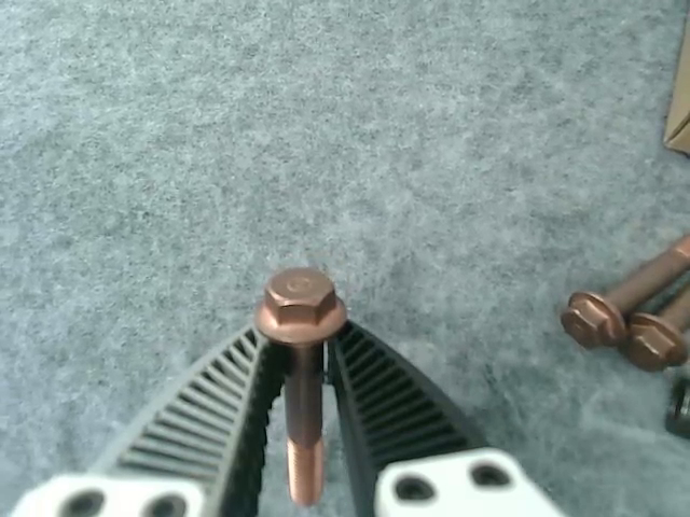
Which of pixel (251, 86) and the copper bolt at (300, 306) is at the front, depth-wise? Tell me briefly.
Answer:
That would be the copper bolt at (300, 306).
Depth of pixel (405, 313) from the viewer? Tell me briefly.
Answer:
Looks like 16.7 cm.
Estimate the true distance between the copper bolt at (300, 306) and pixel (322, 195). Tell me briefly.
Answer:
Approximately 9.1 cm.
